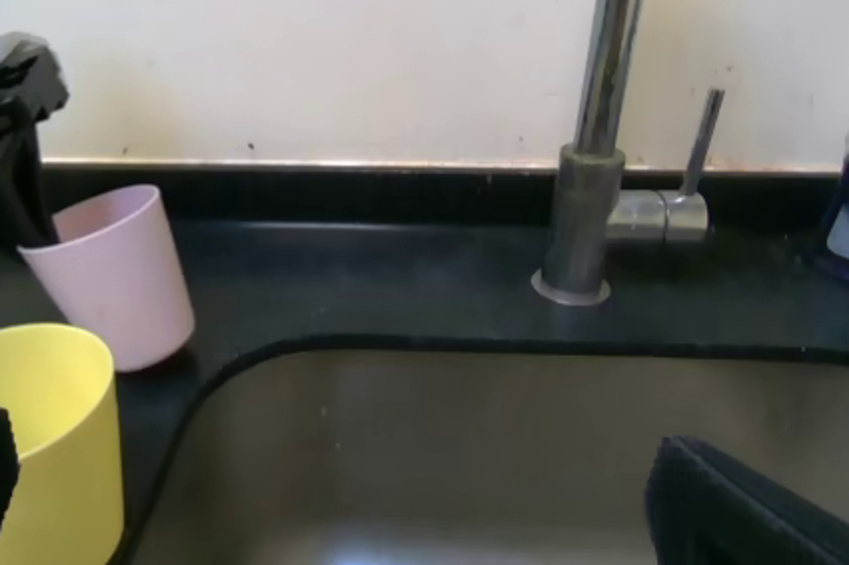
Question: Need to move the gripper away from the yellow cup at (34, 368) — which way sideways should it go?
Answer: right

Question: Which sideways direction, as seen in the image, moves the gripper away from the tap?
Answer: left

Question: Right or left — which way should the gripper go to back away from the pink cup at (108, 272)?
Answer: right

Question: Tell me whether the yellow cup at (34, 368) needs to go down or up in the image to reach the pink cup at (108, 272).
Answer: up

